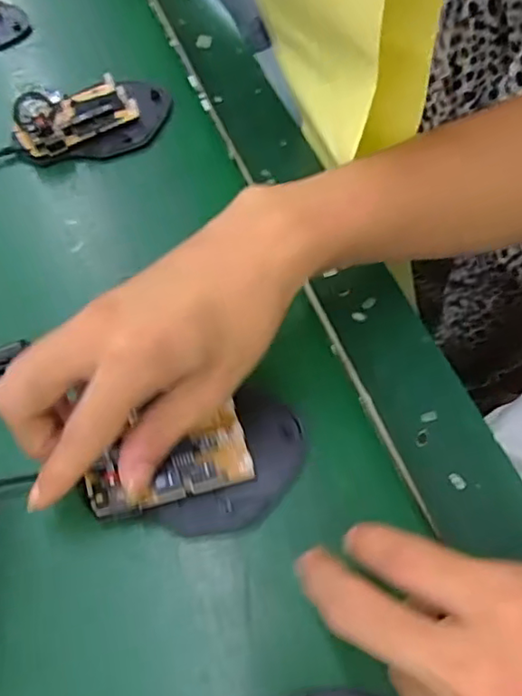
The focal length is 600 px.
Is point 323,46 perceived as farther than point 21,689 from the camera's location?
Yes

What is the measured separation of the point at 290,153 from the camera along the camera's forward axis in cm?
42.3

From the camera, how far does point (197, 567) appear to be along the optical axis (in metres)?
0.262

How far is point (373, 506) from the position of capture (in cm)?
27.5

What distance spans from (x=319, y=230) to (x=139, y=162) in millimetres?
198

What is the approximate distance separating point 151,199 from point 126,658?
0.291 metres

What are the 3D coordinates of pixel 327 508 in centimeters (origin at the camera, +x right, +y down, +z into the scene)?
(3.2, 7.6, 27.4)

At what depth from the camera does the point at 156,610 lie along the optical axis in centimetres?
25.3

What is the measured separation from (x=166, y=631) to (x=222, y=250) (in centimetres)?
16.8

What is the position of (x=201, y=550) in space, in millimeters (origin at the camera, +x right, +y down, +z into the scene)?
(-28, 94, 266)

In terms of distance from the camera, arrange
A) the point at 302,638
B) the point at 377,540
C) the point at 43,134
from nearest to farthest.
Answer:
the point at 377,540 → the point at 302,638 → the point at 43,134

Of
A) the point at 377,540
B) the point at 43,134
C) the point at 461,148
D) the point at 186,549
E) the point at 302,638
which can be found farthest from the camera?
the point at 43,134

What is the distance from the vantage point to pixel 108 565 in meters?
0.266

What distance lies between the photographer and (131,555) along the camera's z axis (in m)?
0.268

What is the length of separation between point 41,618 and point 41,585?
0.60 inches

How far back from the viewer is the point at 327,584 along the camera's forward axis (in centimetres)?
20.9

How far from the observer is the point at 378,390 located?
0.313 meters

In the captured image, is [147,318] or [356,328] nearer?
[147,318]

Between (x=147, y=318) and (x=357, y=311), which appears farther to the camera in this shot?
(x=357, y=311)

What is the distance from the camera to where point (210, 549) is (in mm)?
266

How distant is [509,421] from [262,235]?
281 millimetres

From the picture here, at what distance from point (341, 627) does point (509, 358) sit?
0.526 metres

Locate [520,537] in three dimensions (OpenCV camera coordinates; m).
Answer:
(0.120, 0.087, 0.263)
